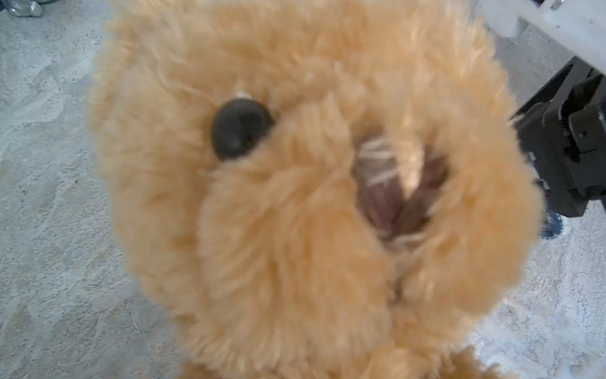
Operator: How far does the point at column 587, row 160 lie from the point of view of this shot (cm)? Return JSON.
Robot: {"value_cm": 15.1}
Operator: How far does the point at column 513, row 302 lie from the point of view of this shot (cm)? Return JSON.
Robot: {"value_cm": 24.1}
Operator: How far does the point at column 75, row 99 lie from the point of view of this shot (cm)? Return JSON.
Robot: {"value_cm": 28.7}
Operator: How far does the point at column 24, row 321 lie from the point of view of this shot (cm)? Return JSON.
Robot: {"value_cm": 21.4}
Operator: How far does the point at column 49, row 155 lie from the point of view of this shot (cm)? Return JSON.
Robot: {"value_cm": 26.5}
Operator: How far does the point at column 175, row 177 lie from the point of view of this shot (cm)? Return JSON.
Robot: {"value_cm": 7.1}
